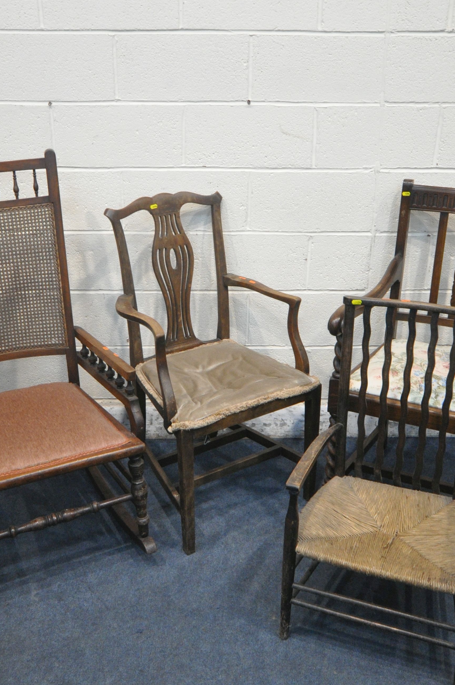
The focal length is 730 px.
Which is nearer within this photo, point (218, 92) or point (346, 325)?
point (346, 325)

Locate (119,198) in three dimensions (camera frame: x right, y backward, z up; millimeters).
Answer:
(-395, -2617, 525)

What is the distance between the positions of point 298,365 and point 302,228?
529 millimetres

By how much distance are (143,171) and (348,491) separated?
1.31 m

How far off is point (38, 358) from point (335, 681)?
63.0 inches

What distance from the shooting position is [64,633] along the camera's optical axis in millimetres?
2054

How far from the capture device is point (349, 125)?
254 cm

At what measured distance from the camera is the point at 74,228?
8.66 ft

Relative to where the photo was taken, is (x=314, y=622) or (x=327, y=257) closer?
(x=314, y=622)

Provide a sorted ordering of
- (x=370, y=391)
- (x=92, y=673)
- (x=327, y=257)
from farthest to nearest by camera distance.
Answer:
1. (x=327, y=257)
2. (x=370, y=391)
3. (x=92, y=673)

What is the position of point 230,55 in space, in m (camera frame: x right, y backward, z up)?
(0.01, -2.44, 0.99)

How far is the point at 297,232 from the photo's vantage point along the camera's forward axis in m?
2.69

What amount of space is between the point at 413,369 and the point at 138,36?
1448mm

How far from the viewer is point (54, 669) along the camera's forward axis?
1950 millimetres

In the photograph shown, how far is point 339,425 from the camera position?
7.02ft

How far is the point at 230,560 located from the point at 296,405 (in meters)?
0.69

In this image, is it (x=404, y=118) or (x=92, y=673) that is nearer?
(x=92, y=673)

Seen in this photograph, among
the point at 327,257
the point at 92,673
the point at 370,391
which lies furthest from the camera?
the point at 327,257

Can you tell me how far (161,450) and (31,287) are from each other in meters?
0.88

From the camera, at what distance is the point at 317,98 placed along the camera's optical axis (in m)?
2.50

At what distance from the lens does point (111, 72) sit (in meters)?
2.44

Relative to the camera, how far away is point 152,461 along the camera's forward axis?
8.41 feet

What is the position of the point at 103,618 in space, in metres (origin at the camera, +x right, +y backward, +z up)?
(-0.35, -2.10, -0.77)
